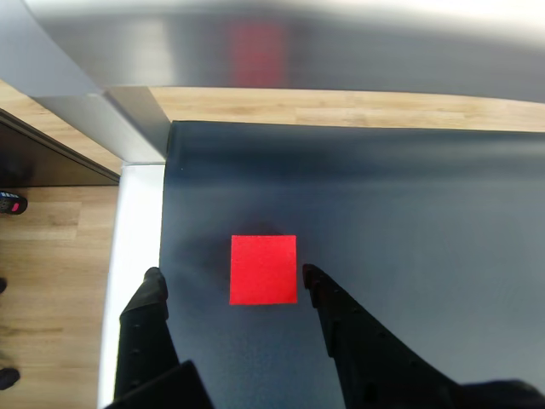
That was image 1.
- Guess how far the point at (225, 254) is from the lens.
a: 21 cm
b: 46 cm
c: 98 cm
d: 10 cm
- a
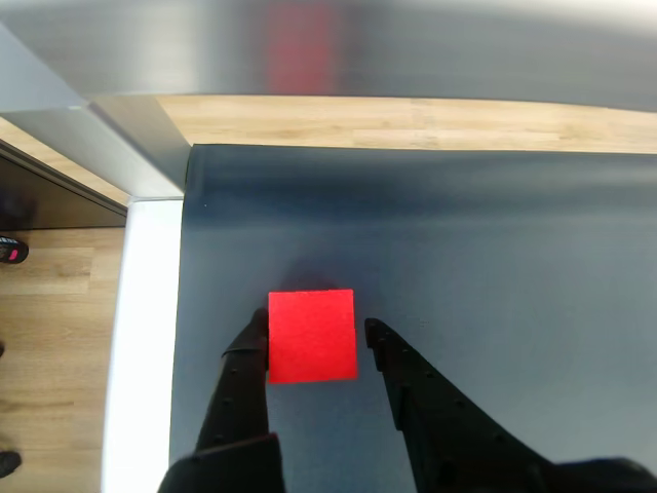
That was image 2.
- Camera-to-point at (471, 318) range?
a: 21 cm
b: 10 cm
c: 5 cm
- a
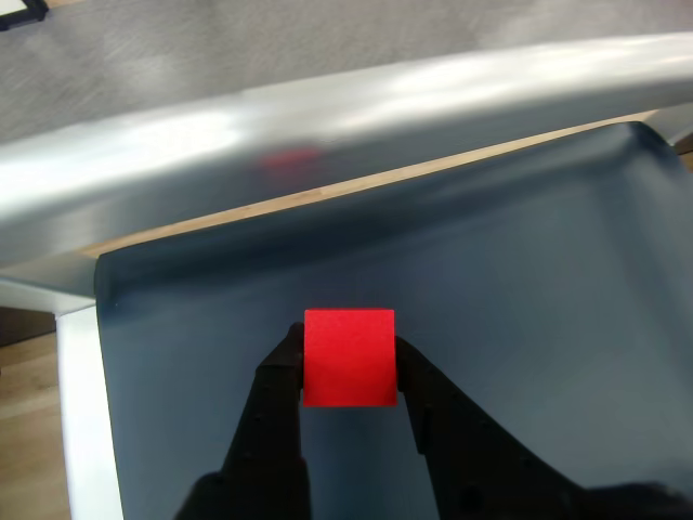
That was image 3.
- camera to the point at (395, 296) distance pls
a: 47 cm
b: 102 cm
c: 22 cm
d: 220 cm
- c
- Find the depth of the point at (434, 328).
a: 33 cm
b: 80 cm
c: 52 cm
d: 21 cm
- d
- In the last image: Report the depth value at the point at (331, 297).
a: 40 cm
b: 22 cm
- b
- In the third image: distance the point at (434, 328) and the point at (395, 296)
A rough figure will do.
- 2 cm
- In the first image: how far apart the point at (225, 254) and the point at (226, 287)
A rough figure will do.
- 2 cm
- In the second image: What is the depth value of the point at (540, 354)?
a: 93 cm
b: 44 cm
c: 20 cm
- c
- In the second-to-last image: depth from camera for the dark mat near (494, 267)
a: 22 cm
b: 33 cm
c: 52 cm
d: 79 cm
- a
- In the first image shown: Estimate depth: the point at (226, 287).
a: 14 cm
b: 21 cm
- b
